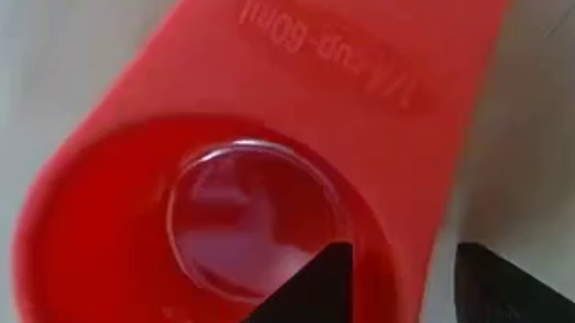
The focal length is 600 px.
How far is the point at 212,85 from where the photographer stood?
8.2 centimetres

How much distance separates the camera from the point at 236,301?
116 millimetres

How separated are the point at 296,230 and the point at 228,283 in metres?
0.018

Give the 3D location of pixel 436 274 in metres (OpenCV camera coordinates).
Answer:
(0.030, 0.023, 0.116)

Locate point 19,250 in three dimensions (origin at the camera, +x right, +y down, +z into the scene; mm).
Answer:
(-41, 14, 96)

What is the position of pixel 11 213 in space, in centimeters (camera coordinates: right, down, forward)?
(-5.8, 1.1, 13.4)

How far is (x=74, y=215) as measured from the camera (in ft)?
0.328

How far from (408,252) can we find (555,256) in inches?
1.76

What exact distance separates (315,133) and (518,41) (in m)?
0.042

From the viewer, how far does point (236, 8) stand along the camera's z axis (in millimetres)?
79

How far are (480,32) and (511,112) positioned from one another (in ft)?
0.107

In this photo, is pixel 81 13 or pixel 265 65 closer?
pixel 265 65

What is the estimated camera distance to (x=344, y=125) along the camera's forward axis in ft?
0.258

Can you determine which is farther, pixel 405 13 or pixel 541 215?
pixel 541 215

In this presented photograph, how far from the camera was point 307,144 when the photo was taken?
0.263 feet

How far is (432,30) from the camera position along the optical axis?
0.244 ft

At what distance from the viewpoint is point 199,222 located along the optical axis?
11.3cm

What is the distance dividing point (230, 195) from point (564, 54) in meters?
0.064

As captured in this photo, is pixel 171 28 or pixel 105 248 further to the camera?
pixel 105 248

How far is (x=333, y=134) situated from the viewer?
0.079m
